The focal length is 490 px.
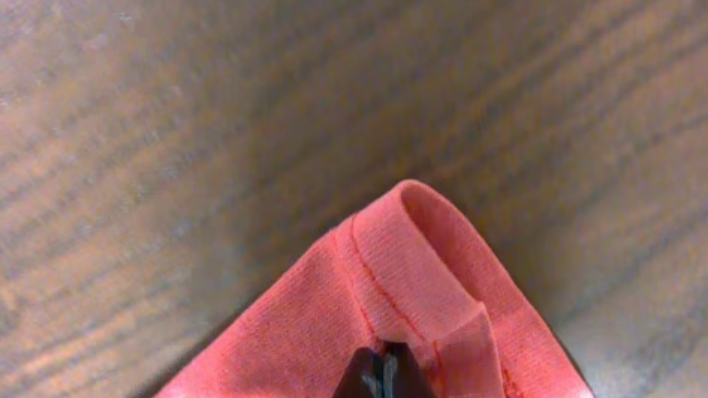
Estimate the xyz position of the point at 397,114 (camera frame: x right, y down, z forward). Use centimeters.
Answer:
(0.9, -1.7, 9.7)

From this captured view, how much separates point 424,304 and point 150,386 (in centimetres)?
6.6

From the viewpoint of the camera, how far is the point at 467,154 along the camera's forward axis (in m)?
0.096

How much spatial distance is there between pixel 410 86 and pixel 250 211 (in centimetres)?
4.2

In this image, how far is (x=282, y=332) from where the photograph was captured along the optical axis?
104mm

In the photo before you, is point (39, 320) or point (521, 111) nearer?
point (521, 111)

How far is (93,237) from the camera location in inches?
4.37

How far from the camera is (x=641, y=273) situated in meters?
0.093

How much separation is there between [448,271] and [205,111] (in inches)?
2.37

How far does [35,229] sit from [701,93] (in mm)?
142

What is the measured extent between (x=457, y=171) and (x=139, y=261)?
0.072 meters

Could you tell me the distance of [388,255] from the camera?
0.318ft

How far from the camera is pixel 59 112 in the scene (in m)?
0.109

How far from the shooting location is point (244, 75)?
101 millimetres

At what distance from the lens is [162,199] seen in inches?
4.22

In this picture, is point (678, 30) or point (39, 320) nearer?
point (678, 30)

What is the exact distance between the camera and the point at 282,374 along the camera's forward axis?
105mm

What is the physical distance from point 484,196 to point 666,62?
0.138 feet

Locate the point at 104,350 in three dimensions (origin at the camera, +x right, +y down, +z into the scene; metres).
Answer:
(-0.057, 0.035, 0.114)

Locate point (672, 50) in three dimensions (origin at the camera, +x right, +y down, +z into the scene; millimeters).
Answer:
(60, -28, 88)
